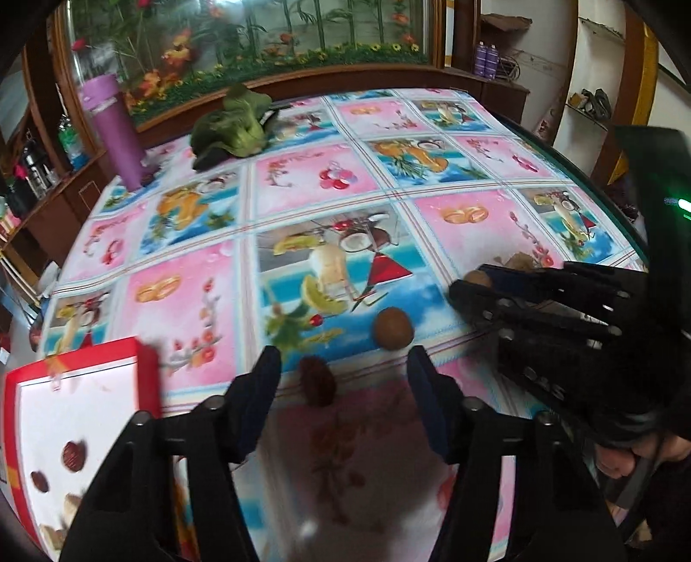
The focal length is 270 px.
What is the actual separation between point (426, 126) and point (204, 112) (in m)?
1.007

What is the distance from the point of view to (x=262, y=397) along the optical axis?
0.092m

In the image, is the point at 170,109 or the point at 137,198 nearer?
the point at 137,198

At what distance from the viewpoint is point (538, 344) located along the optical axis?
0.080 meters

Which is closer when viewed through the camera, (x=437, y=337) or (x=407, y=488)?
(x=407, y=488)

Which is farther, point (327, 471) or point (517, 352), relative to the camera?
point (327, 471)

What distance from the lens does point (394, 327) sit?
0.471 feet

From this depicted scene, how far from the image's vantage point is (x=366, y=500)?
0.341 feet

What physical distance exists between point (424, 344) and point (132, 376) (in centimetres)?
20.9

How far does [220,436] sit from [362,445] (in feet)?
0.277

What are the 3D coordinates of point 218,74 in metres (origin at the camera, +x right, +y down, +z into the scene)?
(-0.550, -0.936, 0.801)

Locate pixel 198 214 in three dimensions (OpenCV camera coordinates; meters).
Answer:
(-0.156, -0.076, 0.251)

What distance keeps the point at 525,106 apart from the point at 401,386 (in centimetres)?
184.7

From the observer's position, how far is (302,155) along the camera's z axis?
30.6 centimetres

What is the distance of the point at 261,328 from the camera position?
0.169 metres

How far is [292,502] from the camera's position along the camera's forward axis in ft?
0.341

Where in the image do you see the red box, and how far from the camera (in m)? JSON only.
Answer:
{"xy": [149, 368], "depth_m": 0.138}

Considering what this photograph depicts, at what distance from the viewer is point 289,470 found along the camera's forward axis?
11.5 centimetres
